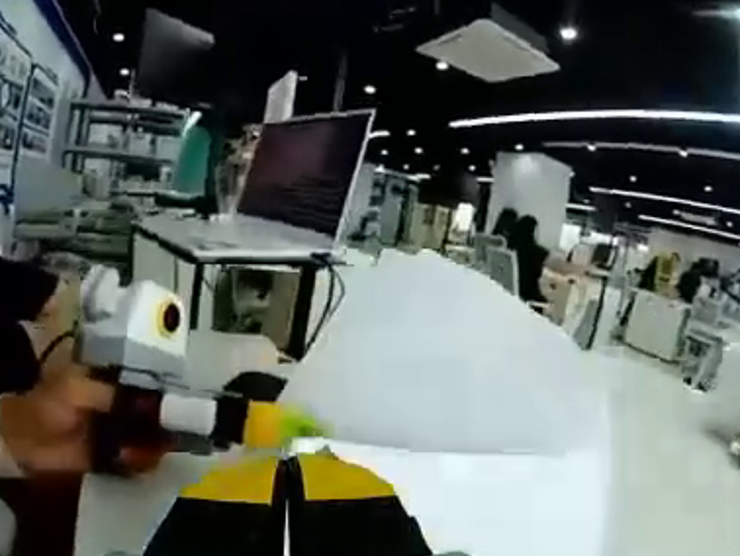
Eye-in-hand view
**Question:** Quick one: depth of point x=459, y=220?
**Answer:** roughly 15.6 ft

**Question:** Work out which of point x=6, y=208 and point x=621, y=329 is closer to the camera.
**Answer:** point x=6, y=208

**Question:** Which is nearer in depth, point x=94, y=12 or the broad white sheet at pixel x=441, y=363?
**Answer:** the broad white sheet at pixel x=441, y=363

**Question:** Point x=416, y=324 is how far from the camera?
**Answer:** roughly 0.9 ft

